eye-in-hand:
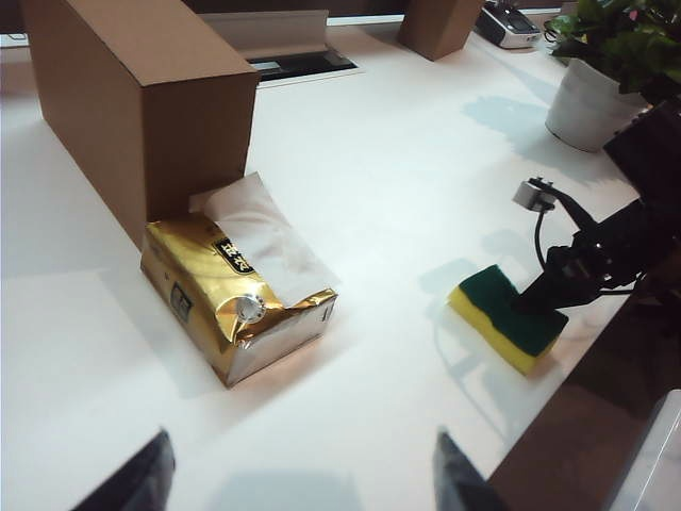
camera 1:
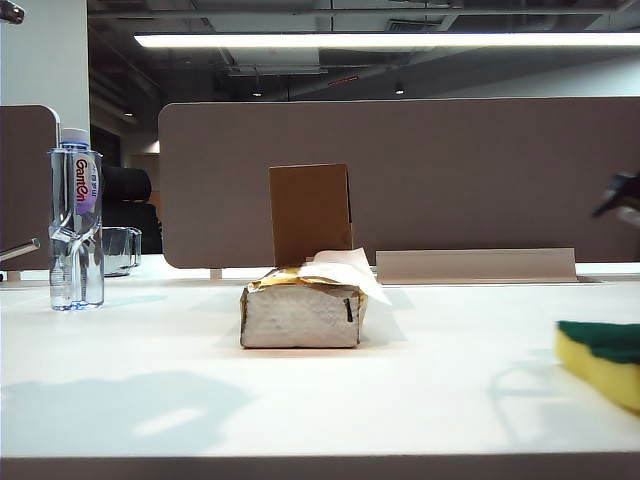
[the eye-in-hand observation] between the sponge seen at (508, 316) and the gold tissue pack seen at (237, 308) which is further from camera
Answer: the sponge
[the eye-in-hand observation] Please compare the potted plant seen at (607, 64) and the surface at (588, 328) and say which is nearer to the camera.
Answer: the surface at (588, 328)
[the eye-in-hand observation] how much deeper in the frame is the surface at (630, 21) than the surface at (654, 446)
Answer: 0.268 meters
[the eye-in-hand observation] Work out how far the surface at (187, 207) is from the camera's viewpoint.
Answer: 0.410 meters
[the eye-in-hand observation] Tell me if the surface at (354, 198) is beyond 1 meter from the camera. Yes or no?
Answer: no
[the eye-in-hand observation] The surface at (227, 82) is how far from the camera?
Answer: 0.350 meters
